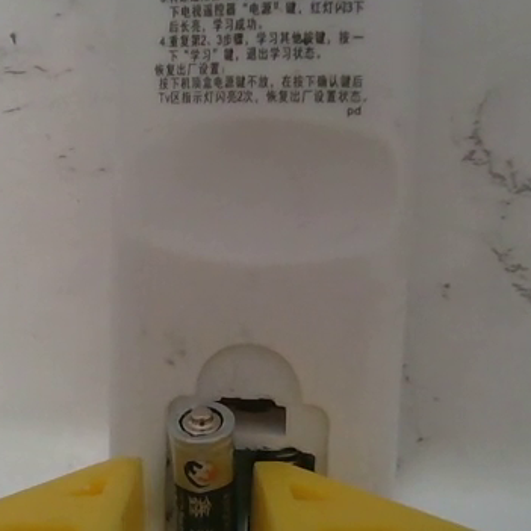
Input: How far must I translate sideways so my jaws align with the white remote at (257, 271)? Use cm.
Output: 0.9 cm to the right
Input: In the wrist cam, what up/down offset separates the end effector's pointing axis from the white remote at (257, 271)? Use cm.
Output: 3.2 cm up
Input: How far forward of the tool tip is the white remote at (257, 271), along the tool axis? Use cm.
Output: 1.3 cm
